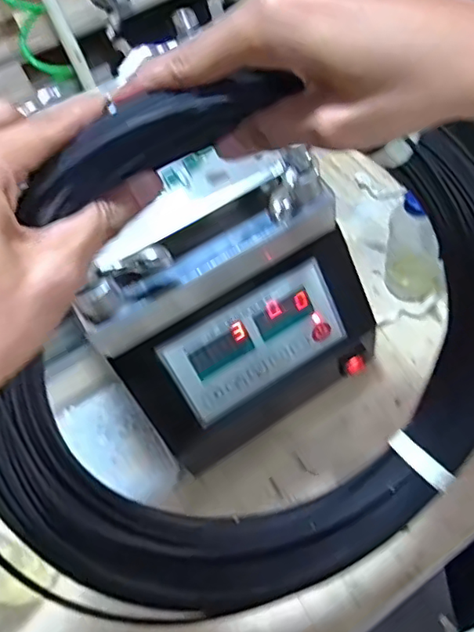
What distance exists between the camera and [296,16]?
0.208 metres

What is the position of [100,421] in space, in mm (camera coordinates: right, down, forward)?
(-137, 109, 653)

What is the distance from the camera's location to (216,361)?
1.638 ft

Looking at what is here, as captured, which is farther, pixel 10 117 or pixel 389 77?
pixel 10 117

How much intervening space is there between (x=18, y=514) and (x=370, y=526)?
19.9 cm

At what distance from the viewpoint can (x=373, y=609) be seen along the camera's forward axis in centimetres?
52.6

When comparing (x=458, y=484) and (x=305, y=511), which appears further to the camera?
(x=458, y=484)

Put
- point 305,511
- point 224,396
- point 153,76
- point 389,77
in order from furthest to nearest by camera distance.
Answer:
point 224,396 → point 305,511 → point 153,76 → point 389,77

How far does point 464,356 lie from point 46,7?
706 mm

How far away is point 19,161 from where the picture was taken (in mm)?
233

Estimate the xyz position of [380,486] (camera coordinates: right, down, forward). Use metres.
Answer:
(0.095, 0.109, 0.368)

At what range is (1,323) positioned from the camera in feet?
0.742

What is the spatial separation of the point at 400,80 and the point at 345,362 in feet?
1.274

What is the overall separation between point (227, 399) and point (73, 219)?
0.968 feet

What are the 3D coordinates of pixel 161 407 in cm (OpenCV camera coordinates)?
(-5.8, 7.3, 49.8)

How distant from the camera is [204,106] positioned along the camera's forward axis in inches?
9.74

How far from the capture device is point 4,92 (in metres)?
0.891

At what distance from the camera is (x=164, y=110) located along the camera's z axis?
9.70 inches

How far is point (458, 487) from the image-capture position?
0.550 m

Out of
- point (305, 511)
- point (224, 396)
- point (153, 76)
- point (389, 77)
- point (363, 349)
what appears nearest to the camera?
point (389, 77)

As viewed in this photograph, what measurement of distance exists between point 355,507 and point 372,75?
266mm

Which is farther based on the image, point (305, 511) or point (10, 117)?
point (305, 511)

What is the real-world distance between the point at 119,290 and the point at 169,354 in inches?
2.95
